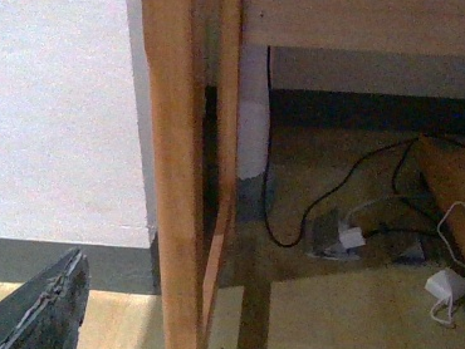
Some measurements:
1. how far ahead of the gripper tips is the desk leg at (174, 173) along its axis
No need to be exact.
0.29 meters
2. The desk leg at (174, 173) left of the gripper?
yes
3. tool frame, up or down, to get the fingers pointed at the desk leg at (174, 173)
down
